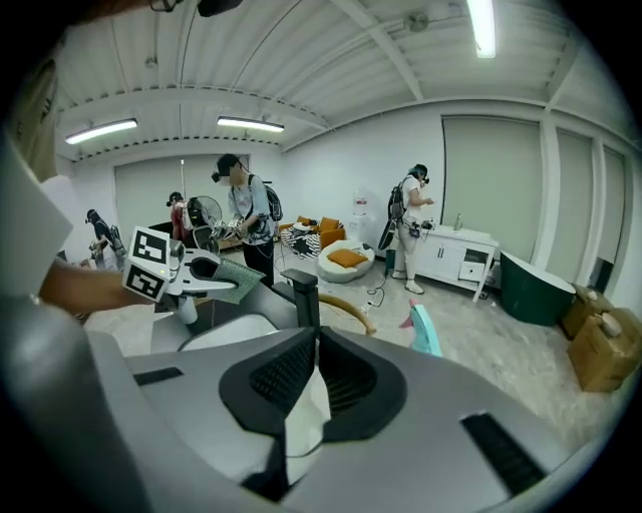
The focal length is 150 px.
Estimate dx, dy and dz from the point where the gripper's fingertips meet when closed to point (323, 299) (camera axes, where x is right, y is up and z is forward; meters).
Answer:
(0.033, -0.141, 0.549)

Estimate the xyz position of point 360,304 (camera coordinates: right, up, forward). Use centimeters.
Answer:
(47.1, -53.6, 158.8)

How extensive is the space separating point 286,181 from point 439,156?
374.0 cm

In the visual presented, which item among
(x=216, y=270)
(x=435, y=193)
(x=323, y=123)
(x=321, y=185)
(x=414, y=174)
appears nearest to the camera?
(x=216, y=270)

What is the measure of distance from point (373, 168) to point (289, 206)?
2626 millimetres

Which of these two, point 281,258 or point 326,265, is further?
point 281,258

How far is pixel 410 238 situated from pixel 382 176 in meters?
1.32

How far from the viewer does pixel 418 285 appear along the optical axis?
181.3cm

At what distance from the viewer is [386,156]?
7.125 feet

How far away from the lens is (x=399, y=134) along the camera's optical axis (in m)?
1.90

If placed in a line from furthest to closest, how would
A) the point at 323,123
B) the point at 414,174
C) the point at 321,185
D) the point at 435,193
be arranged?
the point at 321,185
the point at 323,123
the point at 435,193
the point at 414,174

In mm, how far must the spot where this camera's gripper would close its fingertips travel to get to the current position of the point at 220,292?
226

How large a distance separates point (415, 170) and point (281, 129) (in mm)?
2361

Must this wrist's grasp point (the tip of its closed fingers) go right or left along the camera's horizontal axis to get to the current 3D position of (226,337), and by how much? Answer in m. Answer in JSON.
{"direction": "left", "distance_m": 0.247}

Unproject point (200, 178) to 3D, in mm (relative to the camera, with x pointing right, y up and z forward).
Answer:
(-2922, 1906, 3012)

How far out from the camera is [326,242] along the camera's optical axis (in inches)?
114.35

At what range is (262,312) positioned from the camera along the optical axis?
1.524ft

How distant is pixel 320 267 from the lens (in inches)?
87.84

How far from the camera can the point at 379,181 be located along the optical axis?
239.2 centimetres

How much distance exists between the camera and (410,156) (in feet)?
6.27

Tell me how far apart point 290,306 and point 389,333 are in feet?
3.67

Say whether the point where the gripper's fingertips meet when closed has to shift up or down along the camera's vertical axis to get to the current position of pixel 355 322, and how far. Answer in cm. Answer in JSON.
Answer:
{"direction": "down", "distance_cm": 57.4}

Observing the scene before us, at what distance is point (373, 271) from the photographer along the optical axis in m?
2.30

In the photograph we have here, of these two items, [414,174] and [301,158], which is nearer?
[414,174]

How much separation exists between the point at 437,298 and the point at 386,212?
156.9 centimetres

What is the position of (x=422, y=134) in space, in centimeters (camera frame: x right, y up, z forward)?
(158.5, 181.7, 166.4)

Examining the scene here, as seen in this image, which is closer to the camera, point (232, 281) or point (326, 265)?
point (232, 281)
